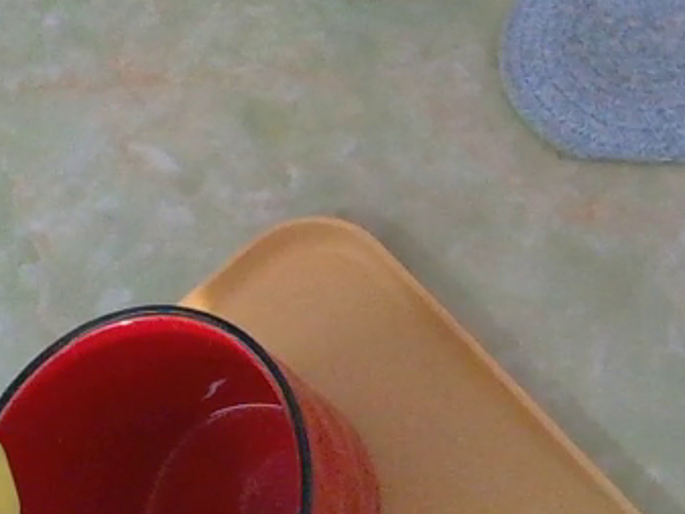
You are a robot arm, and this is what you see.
Query: Should a stitched panorama frame go on the left or right edge to reveal more space on the red cup's side of the gripper?
[a] right
[b] left
Result: [b] left
Query: If the robot's rightward approach in the camera view was meant to end in line with the red cup, which error did it make, stopped short or overshot?
[a] stopped short
[b] overshot
Result: [b] overshot
